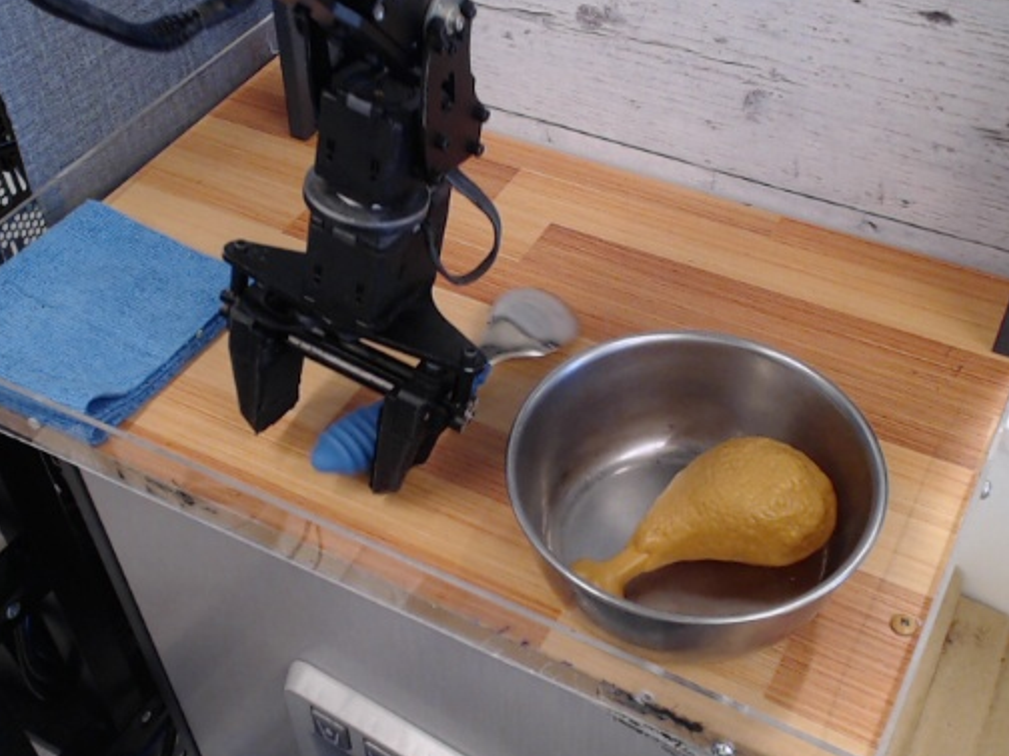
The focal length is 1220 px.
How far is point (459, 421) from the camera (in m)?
0.410
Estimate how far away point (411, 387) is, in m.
0.406
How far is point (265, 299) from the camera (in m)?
0.425
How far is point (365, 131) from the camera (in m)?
0.363
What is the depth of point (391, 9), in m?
0.317
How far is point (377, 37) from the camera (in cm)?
31.8
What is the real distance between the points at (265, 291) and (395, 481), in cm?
8.1
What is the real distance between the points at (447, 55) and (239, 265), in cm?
11.9
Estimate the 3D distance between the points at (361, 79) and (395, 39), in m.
0.046
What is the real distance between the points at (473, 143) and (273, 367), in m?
0.115
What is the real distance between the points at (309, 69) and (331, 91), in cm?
1.1
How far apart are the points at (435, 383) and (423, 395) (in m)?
0.006
